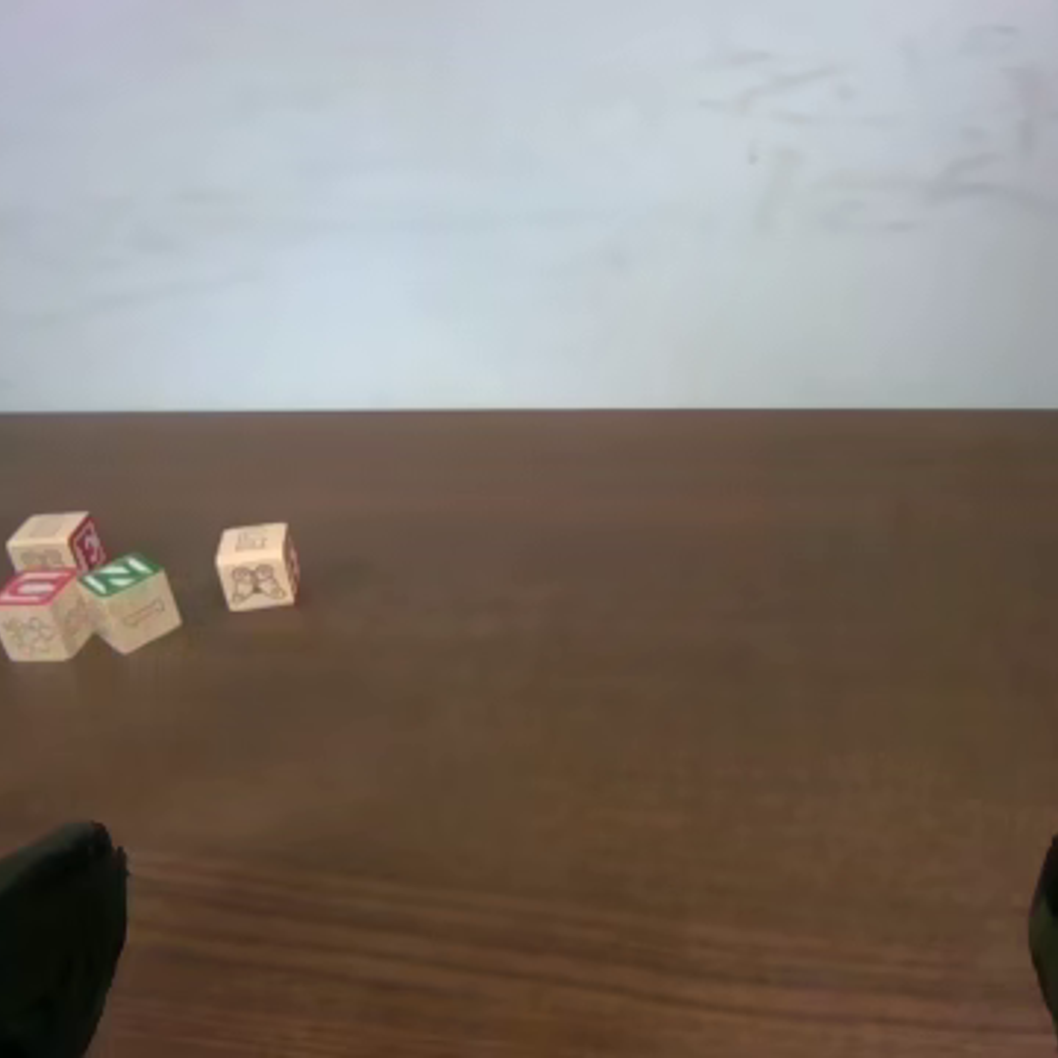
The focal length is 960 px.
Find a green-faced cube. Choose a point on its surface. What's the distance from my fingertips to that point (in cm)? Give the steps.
Where the fingertips would meet: at (571, 876), depth ≈ 9.5 cm
Green-faced cube: at (127, 586), depth ≈ 41.8 cm
Ahead = object depth - fingertip depth = 41.8 - 9.5 = 32.3 cm
Right of the fingertips ≈ -19.6 cm
Down from the fingertips ≈ -0.9 cm
Distance = sqrt(ahead^2 + right^2 + down^2) = sqrt(32.3^2 + (-19.6)^2 + (-0.9)^2) = 37.8 cm
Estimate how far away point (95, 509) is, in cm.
55.1
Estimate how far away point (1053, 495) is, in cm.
50.2
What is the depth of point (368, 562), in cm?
48.2
